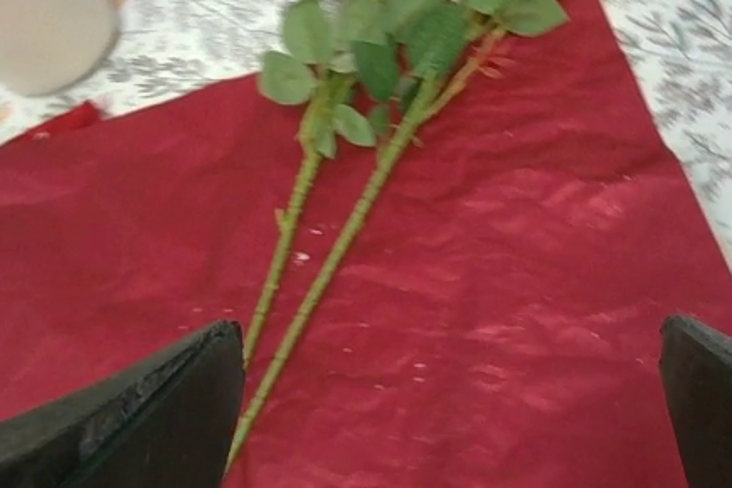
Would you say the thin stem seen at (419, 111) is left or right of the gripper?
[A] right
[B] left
B
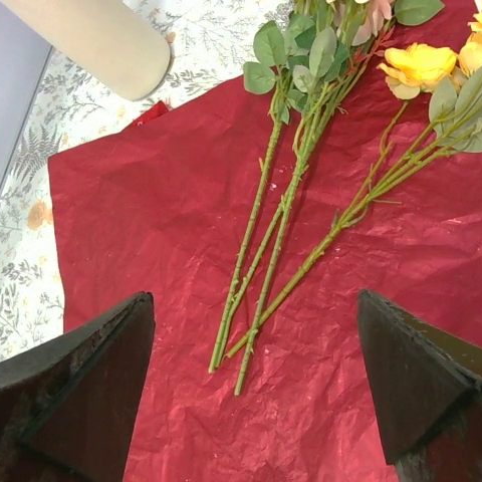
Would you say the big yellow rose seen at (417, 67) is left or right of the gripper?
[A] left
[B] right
B
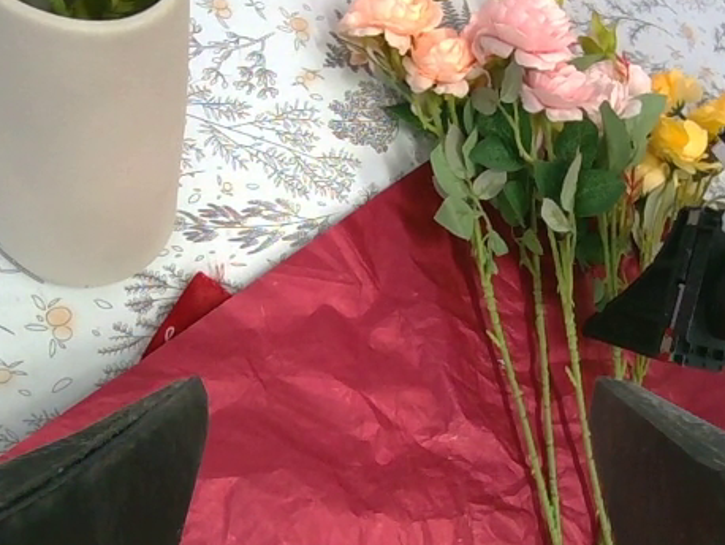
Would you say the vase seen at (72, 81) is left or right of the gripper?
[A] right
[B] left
B
